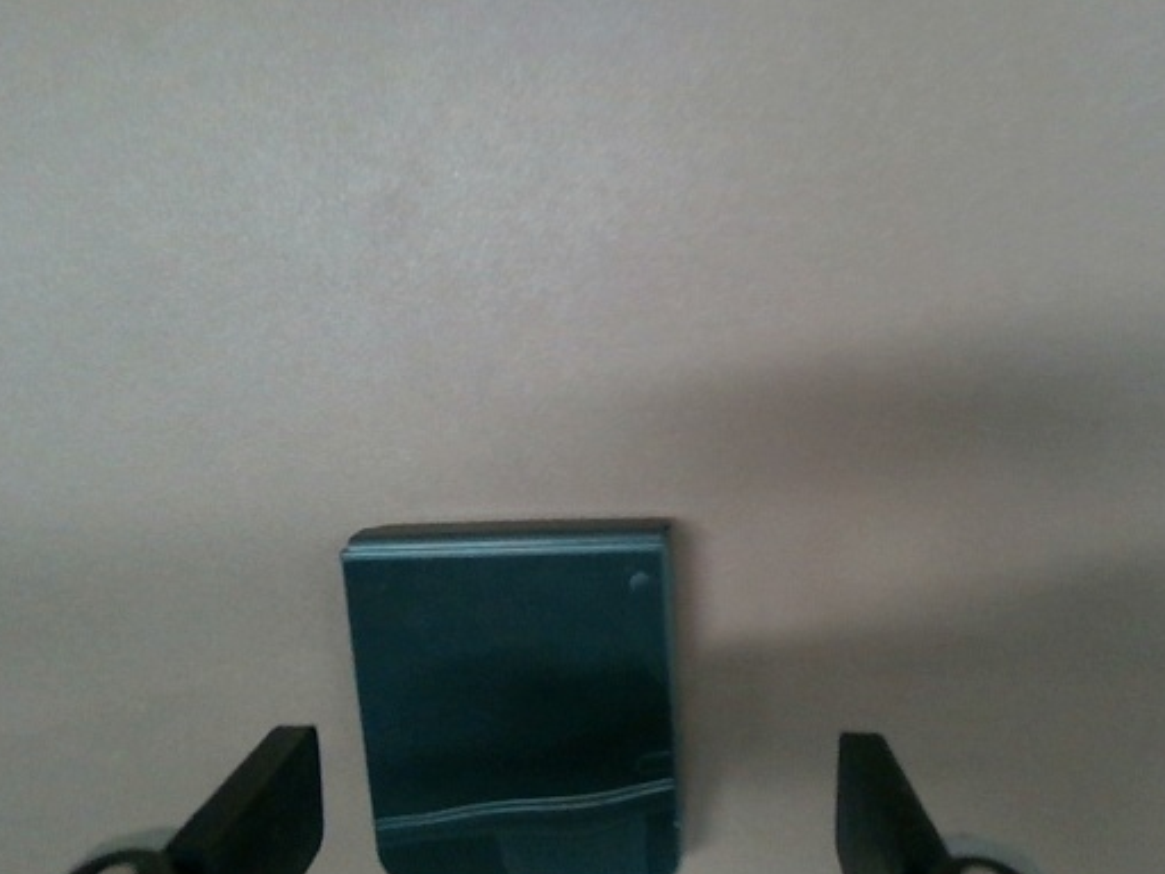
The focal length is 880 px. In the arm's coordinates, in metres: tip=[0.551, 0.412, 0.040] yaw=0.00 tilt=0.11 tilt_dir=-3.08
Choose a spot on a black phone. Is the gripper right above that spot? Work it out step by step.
Black phone: pixel (513, 693)
Going straight down, the gripper lands at: (609, 688)
Error right in the picture ≈ -0.022 m
Error up in the picture ≈ -0.002 m
Picture right, in the arm's axes = (cos(yaw), sin(yaw)) = (cos(0.00), sin(0.00)) = (1.000, 0.000)
Picture up, in the arm's axes = (-sin(yaw), cos(yaw)) = (0.000, 1.000)
Move = error right × picture right + error up × picture up = -0.022 × (1.000, 0.000) + (-0.002) × (0.000, 1.000) = (-0.022, -0.002) m
Target = tip + move = (0.551, 0.412) + (-0.022, -0.002) = (0.529, 0.410) m
Length of the move = √((-0.022)² + (-0.002)²) = 0.022 m
Lined up (within 0.02 m)? 0.022 ≥ 0.02, so no
